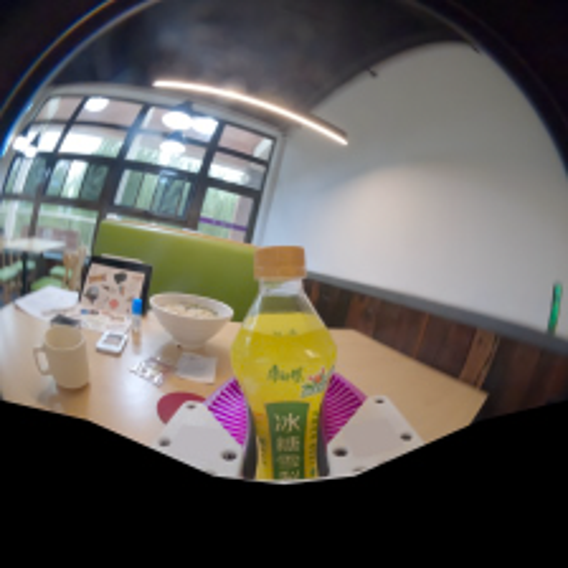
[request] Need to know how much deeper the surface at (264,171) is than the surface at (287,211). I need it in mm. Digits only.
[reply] 674
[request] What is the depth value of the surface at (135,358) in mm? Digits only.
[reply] 334
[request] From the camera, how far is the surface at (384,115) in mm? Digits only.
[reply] 1193
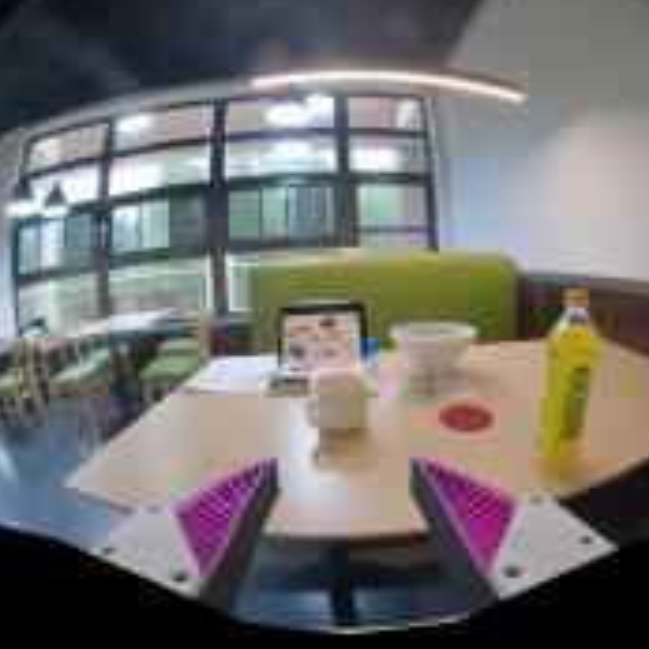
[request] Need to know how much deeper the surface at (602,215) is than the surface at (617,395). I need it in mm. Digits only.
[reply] 546
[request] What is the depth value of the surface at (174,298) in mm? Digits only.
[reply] 3117
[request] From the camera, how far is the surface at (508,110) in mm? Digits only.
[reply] 1560
